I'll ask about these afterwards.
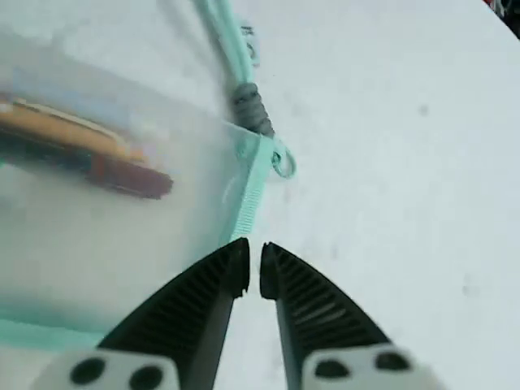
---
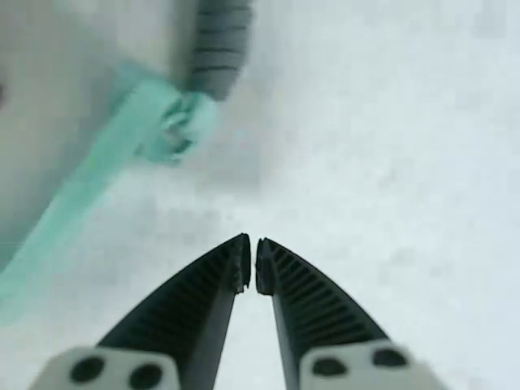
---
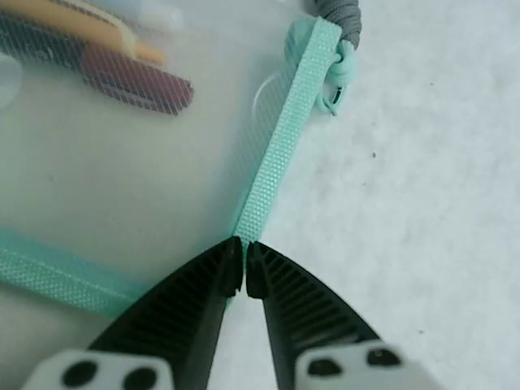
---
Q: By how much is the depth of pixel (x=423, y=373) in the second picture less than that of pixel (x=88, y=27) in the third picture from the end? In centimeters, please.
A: 13.0
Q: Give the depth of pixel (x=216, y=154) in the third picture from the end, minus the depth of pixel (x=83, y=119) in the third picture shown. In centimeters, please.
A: 8.7
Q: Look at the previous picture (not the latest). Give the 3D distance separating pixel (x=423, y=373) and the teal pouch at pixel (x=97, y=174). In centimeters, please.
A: 10.3
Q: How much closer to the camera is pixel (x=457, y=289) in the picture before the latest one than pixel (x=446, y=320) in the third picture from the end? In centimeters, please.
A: 12.1
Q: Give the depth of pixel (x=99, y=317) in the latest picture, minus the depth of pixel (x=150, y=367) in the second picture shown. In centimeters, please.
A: 6.4
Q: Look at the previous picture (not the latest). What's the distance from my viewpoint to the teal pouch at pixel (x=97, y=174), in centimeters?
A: 11.6
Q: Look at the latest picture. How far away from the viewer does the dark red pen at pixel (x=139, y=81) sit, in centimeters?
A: 14.9
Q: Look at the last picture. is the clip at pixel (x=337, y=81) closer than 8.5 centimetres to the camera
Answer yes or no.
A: No.
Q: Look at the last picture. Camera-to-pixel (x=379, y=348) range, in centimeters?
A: 7.8
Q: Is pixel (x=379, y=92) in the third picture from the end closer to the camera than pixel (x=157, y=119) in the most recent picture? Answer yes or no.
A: No.
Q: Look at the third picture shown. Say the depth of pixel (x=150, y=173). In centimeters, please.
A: 14.9
